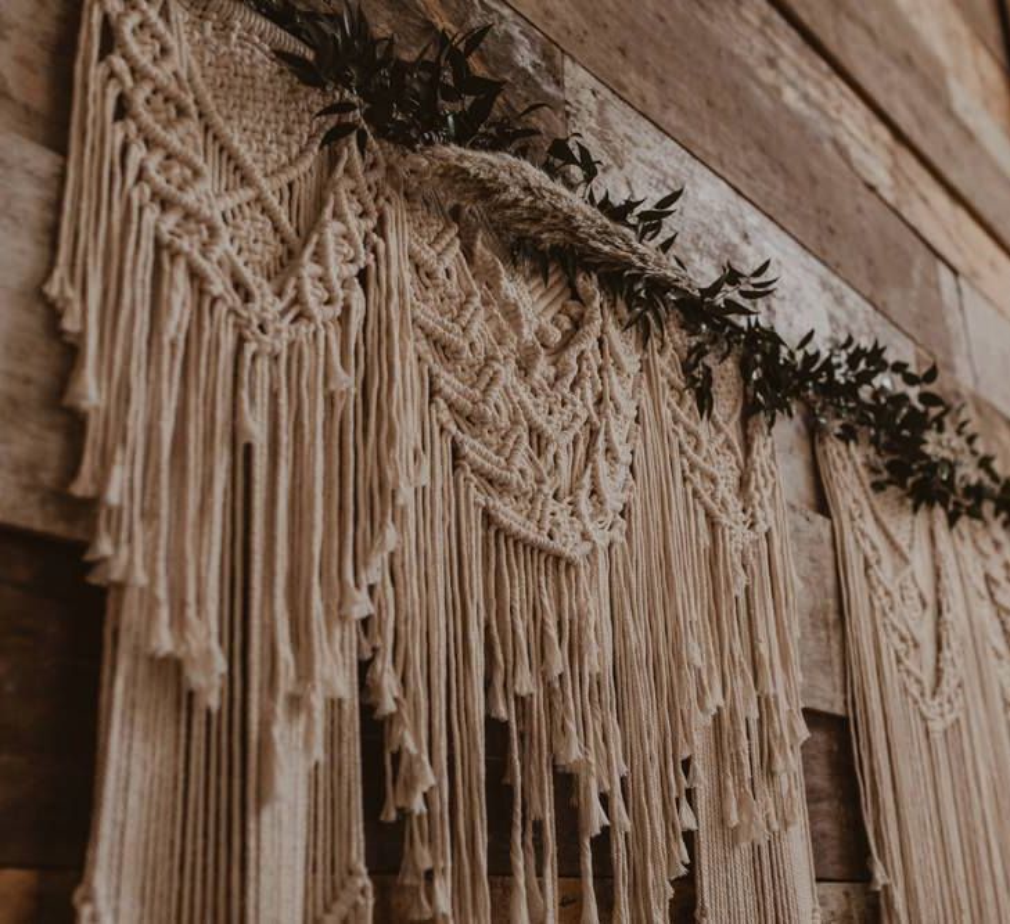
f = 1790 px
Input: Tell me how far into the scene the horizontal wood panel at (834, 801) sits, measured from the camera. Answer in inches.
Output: 57.8 inches.
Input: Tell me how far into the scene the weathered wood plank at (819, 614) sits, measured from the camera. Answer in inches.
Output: 59.7 inches.
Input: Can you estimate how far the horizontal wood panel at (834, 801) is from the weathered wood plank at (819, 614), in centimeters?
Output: 15.7 centimeters.
